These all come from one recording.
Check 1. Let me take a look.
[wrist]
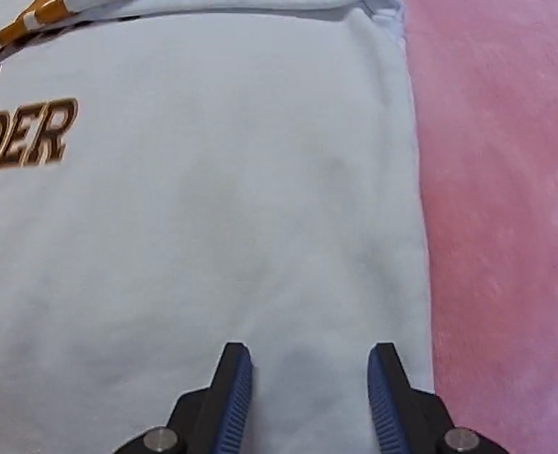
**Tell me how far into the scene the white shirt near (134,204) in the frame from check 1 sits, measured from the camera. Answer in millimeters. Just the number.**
146

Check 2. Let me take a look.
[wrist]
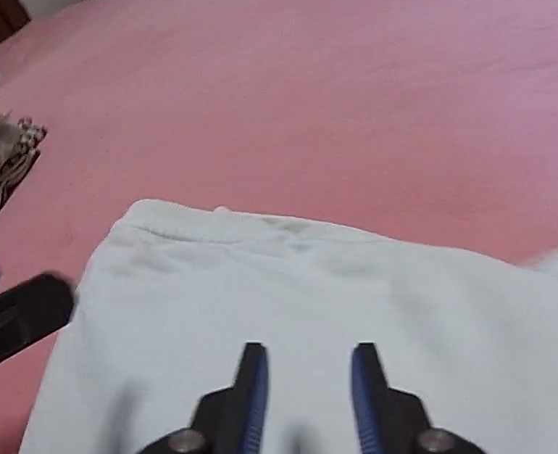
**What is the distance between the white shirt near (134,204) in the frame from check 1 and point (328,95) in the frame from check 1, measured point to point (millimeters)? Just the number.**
81

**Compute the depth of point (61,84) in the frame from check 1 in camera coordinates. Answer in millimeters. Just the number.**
184

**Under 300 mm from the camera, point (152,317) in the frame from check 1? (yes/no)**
yes

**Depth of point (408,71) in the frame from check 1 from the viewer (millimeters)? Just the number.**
169

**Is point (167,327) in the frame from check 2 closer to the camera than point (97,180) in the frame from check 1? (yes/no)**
no

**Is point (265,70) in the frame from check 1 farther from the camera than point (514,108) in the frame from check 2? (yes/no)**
no

